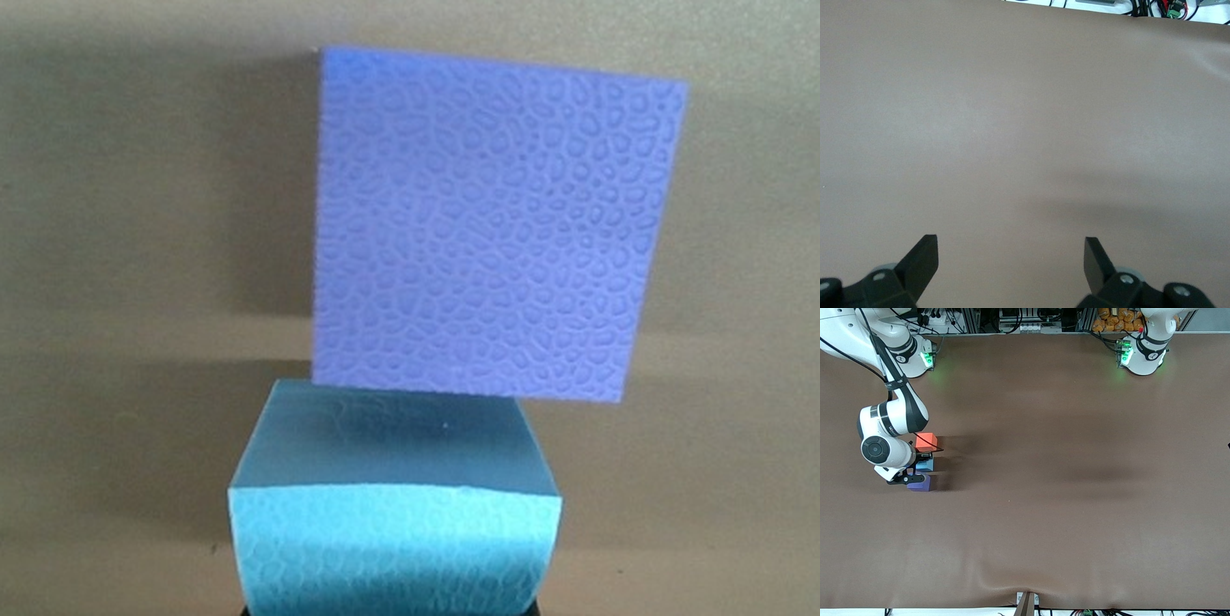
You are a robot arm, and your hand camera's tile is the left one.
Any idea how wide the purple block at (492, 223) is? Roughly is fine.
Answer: about 6 cm
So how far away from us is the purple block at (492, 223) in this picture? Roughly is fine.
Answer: about 12 cm
